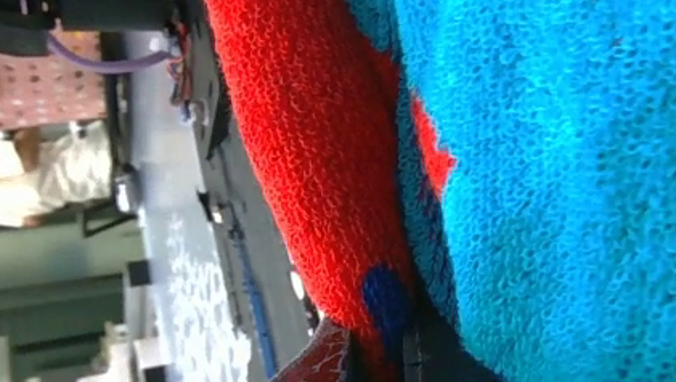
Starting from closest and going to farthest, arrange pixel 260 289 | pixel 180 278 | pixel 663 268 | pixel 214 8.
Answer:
pixel 663 268, pixel 214 8, pixel 260 289, pixel 180 278

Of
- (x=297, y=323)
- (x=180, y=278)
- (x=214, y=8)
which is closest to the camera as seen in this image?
(x=214, y=8)

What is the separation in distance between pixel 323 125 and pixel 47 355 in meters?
5.83

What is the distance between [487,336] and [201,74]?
26.3 cm

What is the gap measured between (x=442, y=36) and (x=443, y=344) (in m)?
0.05

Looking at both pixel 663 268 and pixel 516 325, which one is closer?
pixel 663 268

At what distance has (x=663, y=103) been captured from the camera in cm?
7.8

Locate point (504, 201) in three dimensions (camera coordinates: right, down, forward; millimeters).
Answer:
(26, 2, 104)

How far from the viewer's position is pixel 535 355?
10.2cm

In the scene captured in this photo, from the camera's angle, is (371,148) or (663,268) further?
(371,148)

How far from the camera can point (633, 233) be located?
8.4 centimetres

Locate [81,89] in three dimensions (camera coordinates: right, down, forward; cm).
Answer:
(-30.6, -12.2, 87.8)

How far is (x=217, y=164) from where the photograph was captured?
0.35m

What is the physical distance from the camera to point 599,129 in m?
0.09

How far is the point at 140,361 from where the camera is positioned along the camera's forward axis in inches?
31.54

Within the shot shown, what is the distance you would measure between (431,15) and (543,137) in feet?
0.10

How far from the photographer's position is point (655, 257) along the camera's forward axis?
8.2 centimetres

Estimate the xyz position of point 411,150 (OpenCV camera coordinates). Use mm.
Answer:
(14, -7, 125)

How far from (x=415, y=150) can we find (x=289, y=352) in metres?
0.17

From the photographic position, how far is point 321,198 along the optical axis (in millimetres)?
121

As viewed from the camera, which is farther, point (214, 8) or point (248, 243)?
point (248, 243)

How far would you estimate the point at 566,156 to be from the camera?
0.304ft

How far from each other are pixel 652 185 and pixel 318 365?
0.168 ft
